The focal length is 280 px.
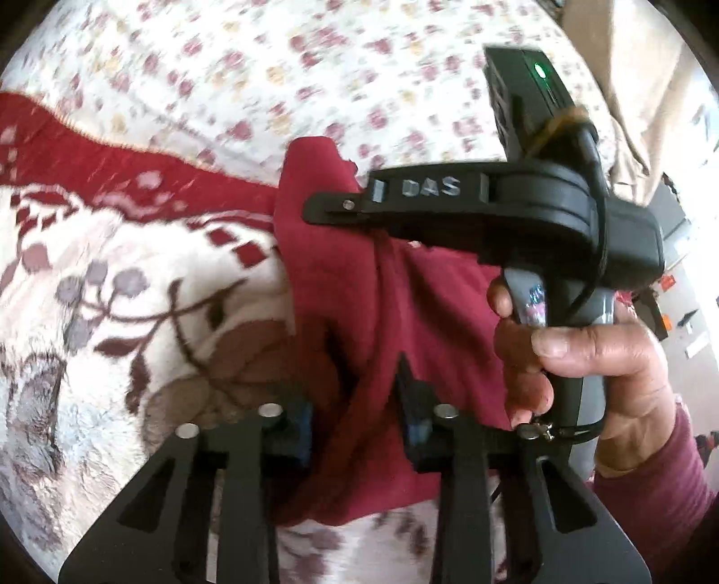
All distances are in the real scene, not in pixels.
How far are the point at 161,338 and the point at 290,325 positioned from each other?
0.285 ft

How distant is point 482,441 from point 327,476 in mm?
68

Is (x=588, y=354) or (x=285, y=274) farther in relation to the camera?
(x=285, y=274)

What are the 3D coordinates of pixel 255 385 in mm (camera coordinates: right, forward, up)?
(-58, 146, -52)

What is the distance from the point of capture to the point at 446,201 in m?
0.073

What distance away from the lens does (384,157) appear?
0.324 metres

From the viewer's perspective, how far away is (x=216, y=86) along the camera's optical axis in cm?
21.8

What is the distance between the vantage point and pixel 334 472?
0.321 feet

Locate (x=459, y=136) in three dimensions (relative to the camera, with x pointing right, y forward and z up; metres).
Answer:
(0.152, 0.342, 0.234)

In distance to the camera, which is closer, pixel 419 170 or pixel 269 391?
pixel 419 170

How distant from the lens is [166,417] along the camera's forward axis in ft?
0.358

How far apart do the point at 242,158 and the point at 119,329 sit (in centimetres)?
24.1

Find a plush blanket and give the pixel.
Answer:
[90,288]

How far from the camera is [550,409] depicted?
0.304 ft

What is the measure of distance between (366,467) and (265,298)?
0.429ft

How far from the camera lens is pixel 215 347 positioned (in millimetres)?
147

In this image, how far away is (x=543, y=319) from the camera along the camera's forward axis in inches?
3.77

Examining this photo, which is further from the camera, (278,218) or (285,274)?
(285,274)
